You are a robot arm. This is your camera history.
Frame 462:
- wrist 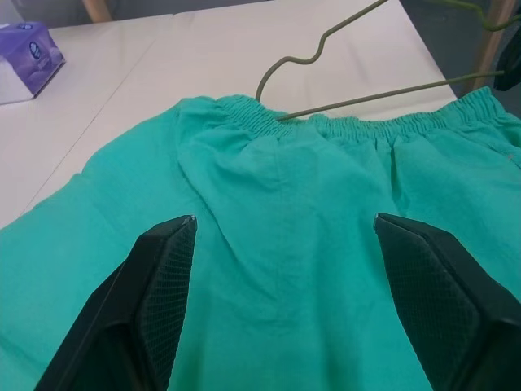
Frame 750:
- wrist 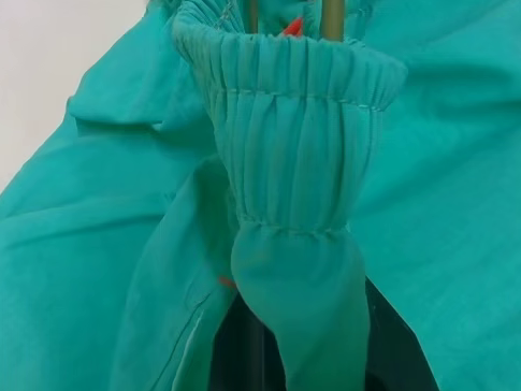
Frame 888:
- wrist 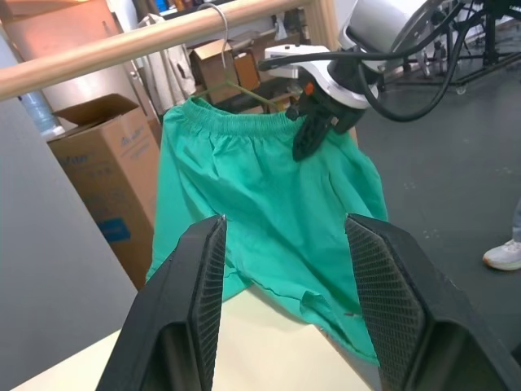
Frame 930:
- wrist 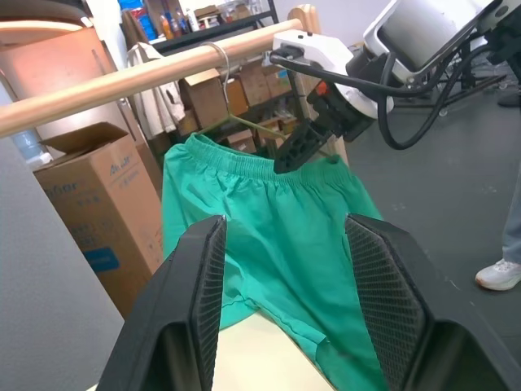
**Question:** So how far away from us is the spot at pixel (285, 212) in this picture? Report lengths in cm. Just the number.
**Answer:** 37.8

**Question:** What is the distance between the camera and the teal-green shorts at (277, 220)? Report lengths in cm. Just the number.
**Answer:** 38.6

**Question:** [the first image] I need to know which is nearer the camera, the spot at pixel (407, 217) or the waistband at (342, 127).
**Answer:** spot at pixel (407, 217)

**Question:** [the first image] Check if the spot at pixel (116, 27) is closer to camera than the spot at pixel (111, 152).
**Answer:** No

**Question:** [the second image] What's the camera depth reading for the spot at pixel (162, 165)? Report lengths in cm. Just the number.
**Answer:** 14.0

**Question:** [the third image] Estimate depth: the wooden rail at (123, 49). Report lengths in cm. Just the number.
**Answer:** 33.7

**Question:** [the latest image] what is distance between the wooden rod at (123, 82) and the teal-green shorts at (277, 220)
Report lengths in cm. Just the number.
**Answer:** 23.0

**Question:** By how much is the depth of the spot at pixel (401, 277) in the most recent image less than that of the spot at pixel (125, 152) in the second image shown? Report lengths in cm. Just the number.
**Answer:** 7.7

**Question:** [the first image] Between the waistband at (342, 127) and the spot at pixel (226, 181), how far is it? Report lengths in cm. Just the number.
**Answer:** 10.7

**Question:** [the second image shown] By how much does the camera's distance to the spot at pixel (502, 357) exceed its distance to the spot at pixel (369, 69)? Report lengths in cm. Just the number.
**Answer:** 4.7

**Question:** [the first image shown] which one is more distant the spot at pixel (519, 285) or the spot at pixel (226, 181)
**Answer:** spot at pixel (226, 181)

